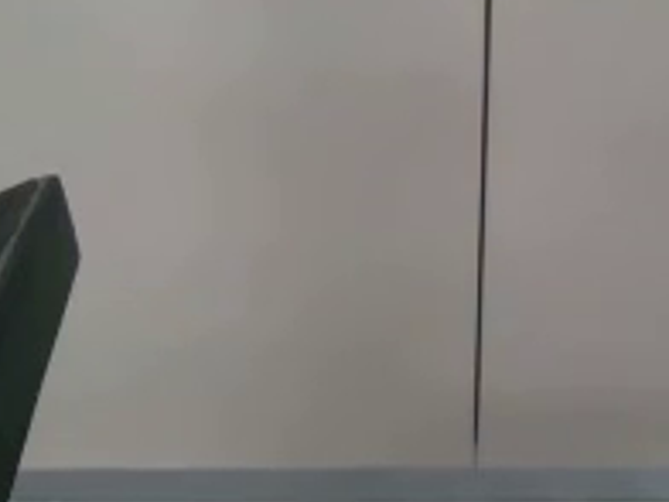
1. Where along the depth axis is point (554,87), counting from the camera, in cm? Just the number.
54.0
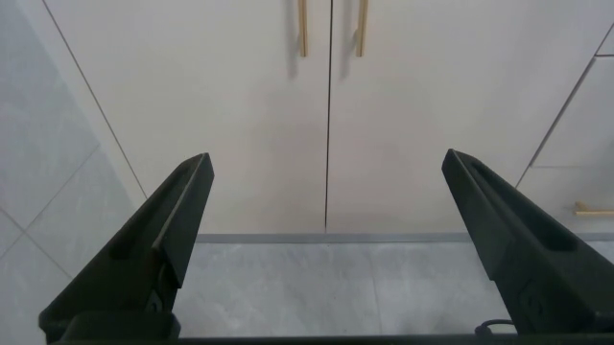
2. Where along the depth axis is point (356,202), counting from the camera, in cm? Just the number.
68.8
